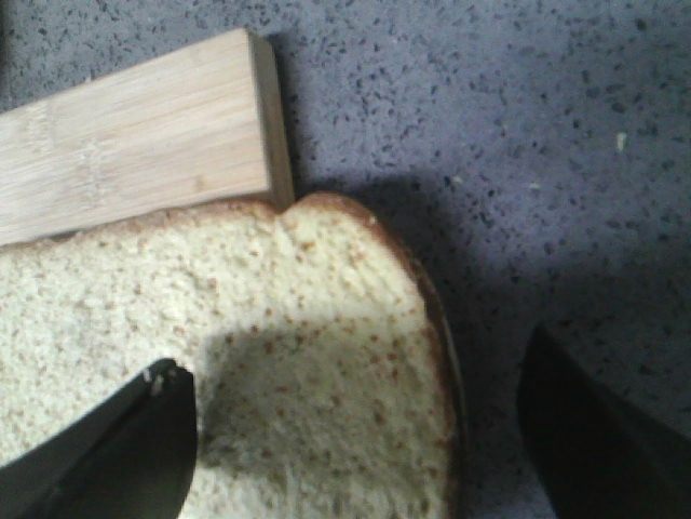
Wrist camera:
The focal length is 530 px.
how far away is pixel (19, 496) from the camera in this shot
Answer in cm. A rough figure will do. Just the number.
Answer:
7
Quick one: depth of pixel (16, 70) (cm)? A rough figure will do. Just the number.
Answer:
21
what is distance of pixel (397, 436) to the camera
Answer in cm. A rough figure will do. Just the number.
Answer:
12
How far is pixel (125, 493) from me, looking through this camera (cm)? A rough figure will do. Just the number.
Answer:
9
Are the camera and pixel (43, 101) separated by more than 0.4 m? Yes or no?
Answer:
No
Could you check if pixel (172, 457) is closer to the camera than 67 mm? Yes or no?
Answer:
No
